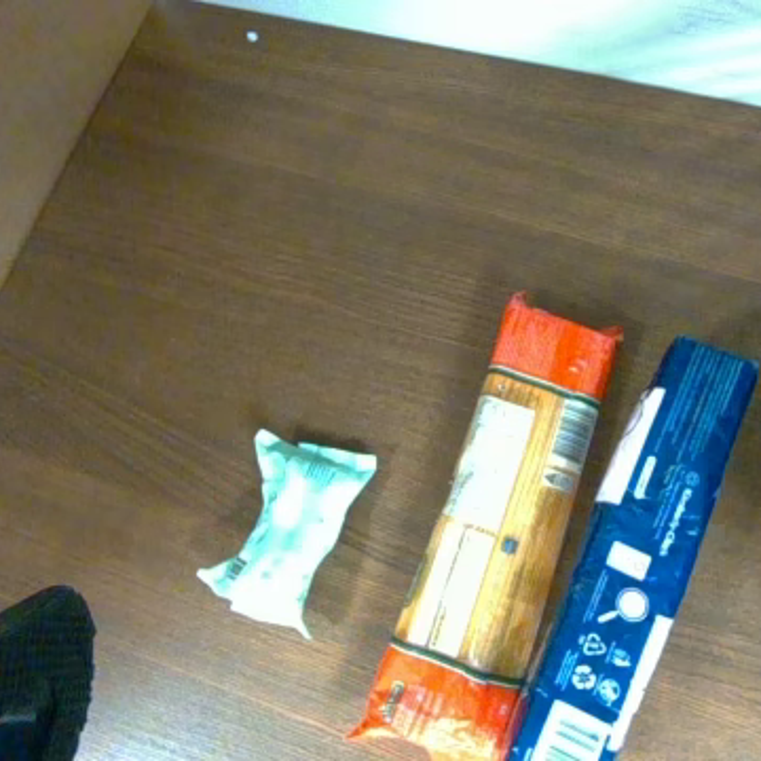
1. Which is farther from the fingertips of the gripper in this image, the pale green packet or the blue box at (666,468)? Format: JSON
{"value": "pale green packet"}
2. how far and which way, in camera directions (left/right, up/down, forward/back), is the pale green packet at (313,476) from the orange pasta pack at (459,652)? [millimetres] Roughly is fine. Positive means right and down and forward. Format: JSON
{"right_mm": -96, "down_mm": -98, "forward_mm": 43}
